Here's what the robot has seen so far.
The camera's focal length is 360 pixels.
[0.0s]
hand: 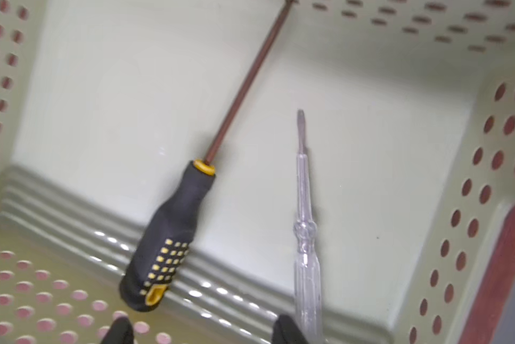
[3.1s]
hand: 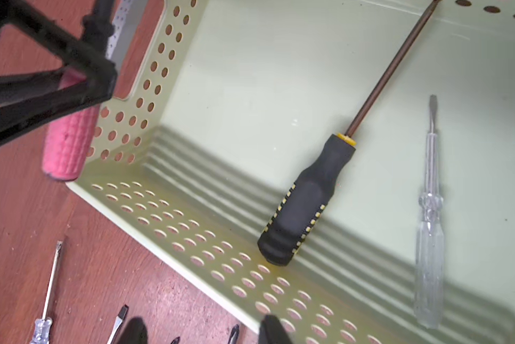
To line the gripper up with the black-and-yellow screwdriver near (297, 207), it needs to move 5.7 cm to the right.
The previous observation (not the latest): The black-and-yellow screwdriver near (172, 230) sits 11.4 cm from the gripper's fingertips.
